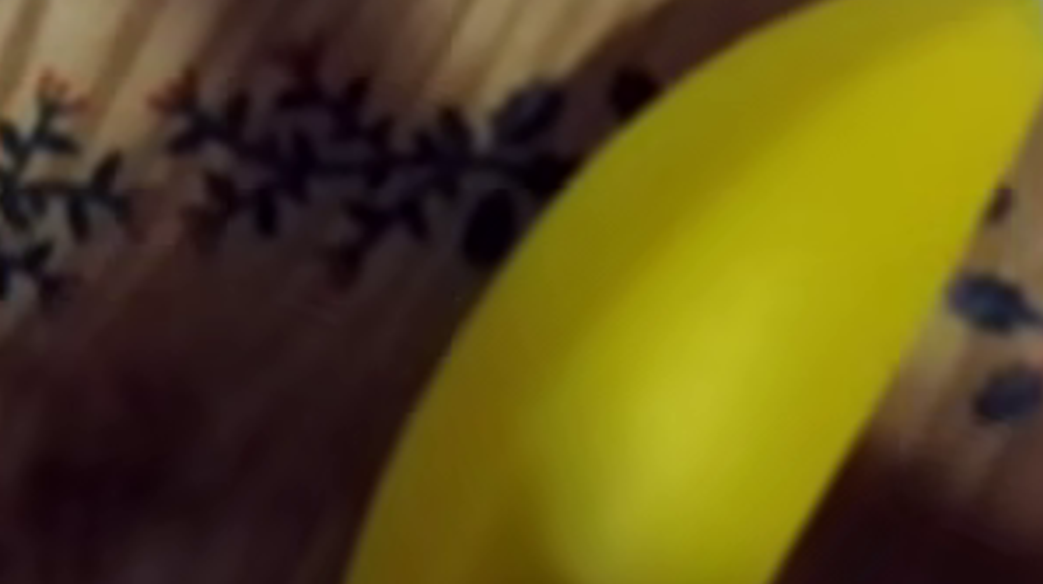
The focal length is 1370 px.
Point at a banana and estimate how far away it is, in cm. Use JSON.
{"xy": [684, 340], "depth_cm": 9.1}
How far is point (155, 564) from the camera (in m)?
0.14
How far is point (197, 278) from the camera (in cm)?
12.6
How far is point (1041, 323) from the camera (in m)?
0.12
